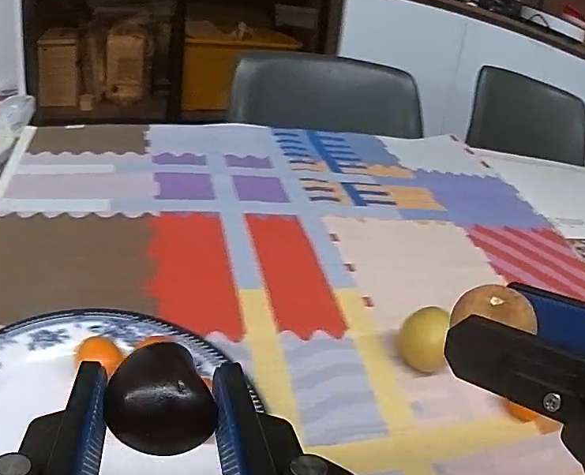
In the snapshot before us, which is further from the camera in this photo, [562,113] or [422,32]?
[422,32]

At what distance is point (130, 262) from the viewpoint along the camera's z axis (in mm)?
401

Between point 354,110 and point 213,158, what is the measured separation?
12.63 inches

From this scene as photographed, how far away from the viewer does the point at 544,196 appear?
0.75 m

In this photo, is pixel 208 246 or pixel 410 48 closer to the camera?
pixel 208 246

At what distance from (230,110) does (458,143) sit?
16.64 inches

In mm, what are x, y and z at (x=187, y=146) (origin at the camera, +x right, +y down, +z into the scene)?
(-136, -122, 627)

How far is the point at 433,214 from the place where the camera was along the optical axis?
596 mm

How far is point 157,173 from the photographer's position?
1.793ft

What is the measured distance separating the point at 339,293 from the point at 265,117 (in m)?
0.42

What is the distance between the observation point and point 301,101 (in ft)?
2.56

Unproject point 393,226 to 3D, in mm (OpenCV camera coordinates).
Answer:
(116, -13, 548)

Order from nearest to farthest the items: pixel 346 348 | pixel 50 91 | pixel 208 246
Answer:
1. pixel 346 348
2. pixel 208 246
3. pixel 50 91

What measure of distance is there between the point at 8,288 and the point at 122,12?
1135 millimetres

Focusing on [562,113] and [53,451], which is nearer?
[53,451]

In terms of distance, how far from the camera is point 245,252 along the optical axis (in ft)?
1.46

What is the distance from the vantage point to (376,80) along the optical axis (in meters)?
0.83

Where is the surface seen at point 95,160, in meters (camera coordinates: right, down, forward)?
(-0.236, -0.096, 0.551)

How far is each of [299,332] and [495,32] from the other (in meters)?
1.30

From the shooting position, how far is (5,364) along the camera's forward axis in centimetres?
26.7

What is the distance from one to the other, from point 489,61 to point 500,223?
93.6cm

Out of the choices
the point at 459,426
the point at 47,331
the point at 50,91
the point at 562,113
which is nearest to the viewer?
the point at 47,331

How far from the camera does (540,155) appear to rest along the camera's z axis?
105.7 centimetres
